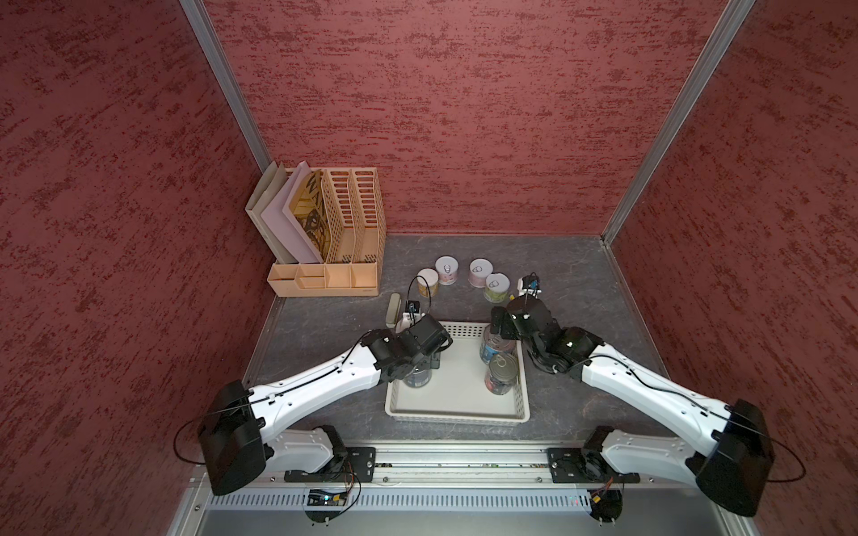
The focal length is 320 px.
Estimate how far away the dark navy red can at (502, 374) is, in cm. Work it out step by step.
Opposite edges: (497, 394), (508, 353)
Real span ≈ 11.1 cm
Span in the image = √((508 - 497)² + (394 - 353)²) = 42 px
Depth = focal length · real span / span in the image = 320 · 11.1 / 42 = 84.6 cm
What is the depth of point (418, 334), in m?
0.599
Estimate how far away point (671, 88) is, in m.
0.859
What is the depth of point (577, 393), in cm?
86.6
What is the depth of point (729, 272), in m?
0.750
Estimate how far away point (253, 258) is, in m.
0.974
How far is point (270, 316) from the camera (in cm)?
106.4
